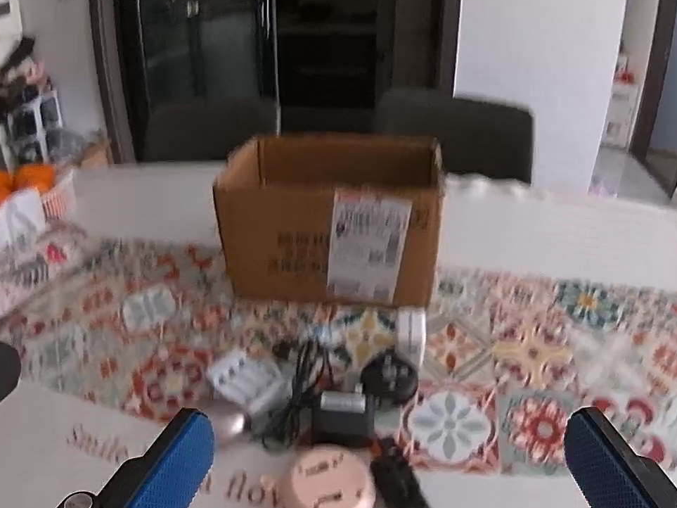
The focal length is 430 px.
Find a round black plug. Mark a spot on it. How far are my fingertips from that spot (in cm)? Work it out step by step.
Where the fingertips would meet: at (392, 408), depth ≈ 12.9 cm
Round black plug: at (390, 378), depth ≈ 38.9 cm
Forward = object depth - fingertip depth = 38.9 - 12.9 = 26.0 cm
Right of the fingertips ≈ 0.1 cm
Down from the fingertips ≈ 4.5 cm
Straight-line distance = sqrt(forward^2 + right^2 + down^2) = sqrt(26.0^2 + 0.1^2 + 4.5^2) = 26.4 cm
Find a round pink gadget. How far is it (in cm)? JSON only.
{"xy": [325, 490], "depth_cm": 28.9}
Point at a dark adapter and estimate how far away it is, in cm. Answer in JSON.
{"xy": [341, 413], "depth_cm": 35.2}
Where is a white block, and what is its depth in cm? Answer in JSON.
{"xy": [413, 332], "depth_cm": 41.1}
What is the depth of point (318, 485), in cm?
29.1
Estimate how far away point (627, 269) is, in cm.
58.8
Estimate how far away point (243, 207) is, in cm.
41.6
